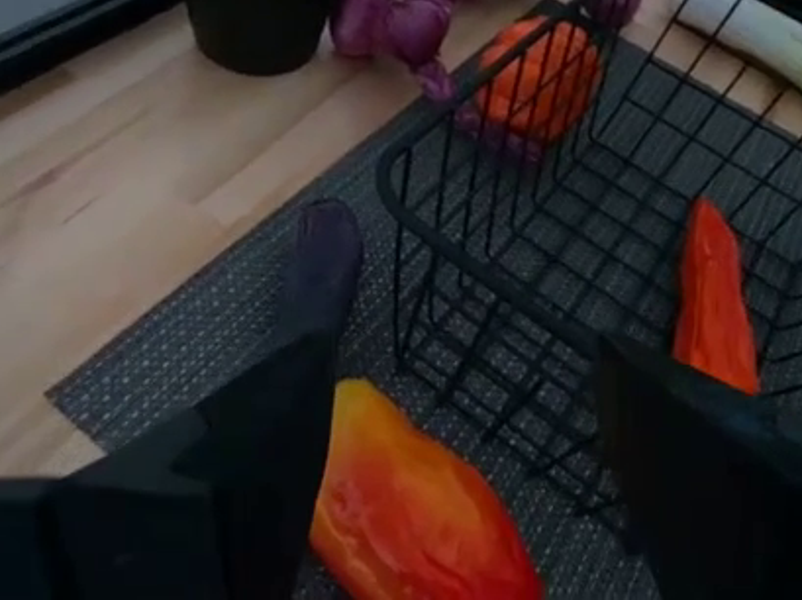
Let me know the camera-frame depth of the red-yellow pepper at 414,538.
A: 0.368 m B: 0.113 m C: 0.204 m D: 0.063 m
C
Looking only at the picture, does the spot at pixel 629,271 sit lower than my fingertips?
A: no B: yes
A
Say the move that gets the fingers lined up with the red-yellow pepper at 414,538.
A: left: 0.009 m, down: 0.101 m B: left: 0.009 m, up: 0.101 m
A
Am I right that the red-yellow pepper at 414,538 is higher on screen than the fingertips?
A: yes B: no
B
